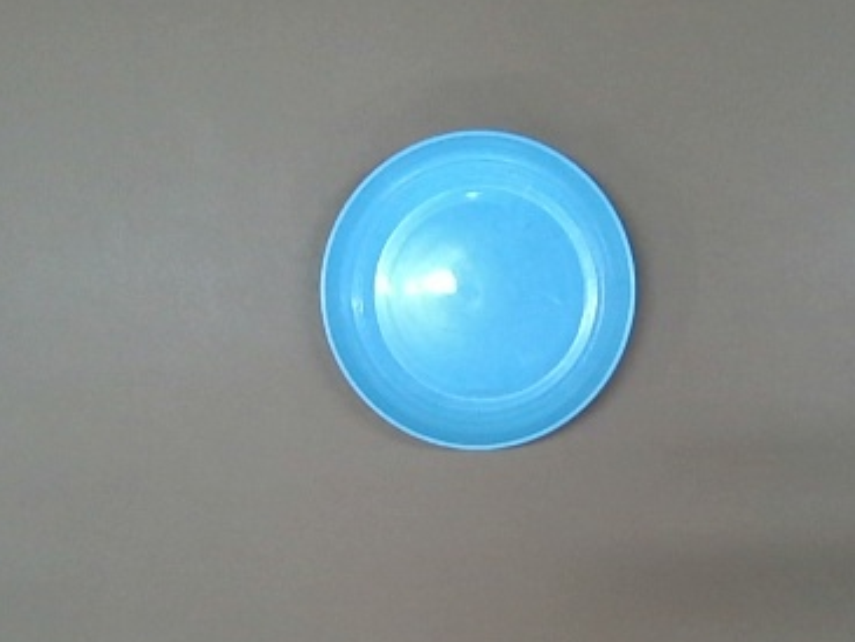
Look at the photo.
(1) width check, the medium blue round shallow plate vs 50 cm: is it wider
(Y/N)
Solution: N
(2) Work out how far the medium blue round shallow plate is from the camera's viewpoint. Reply in plain English.
Solution: The camera depth at the medium blue round shallow plate is 59.2 cm.
